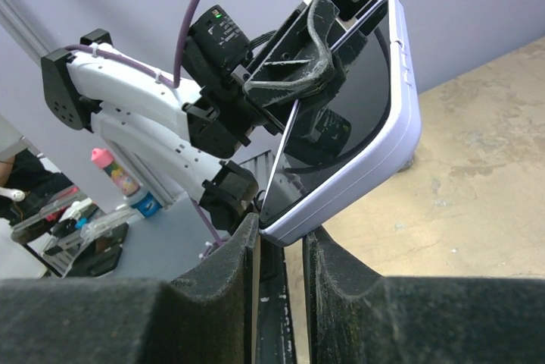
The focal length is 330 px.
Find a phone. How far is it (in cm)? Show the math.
Location: (312, 189)
Edge pixels: (267, 238), (410, 58)
Size in the image = sqrt((410 - 267)^2 + (238 - 58)^2) = 230 px
Actual size ≈ 8.3 cm
Depth = focal length * actual size / size in the image = 330 * 8.3 / 230 = 11.9 cm
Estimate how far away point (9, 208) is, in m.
1.483
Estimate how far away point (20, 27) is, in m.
0.608
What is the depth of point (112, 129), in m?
0.476
